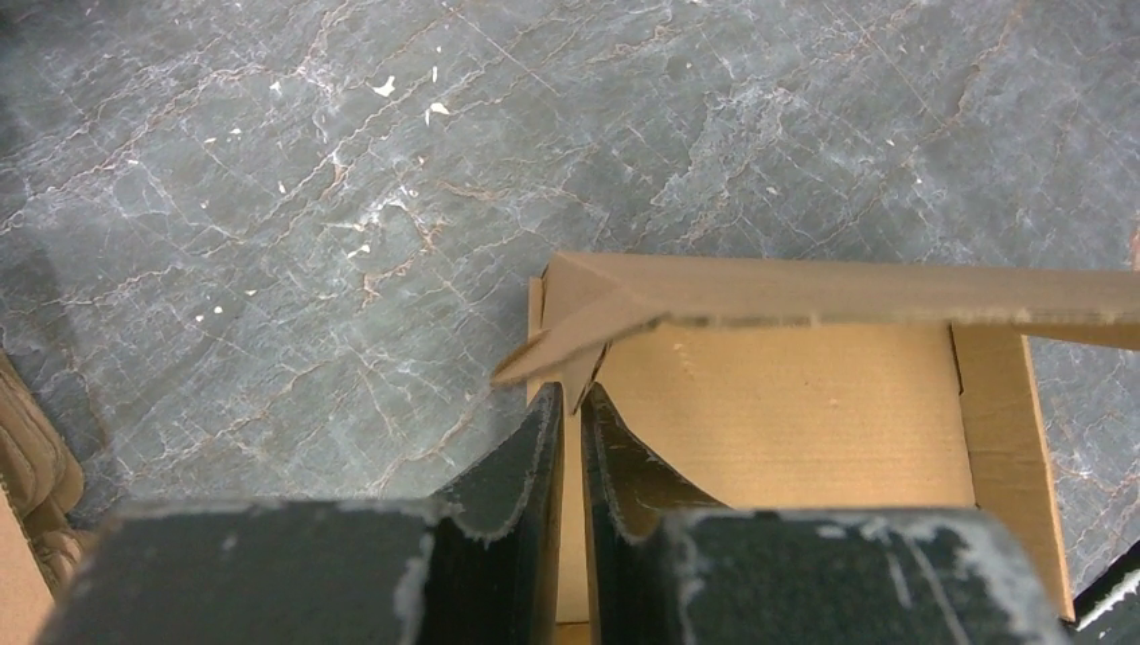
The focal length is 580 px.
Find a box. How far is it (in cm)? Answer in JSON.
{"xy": [820, 382], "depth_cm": 24.9}
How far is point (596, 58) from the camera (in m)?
0.276
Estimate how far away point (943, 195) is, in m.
0.288
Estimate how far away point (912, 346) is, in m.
0.260
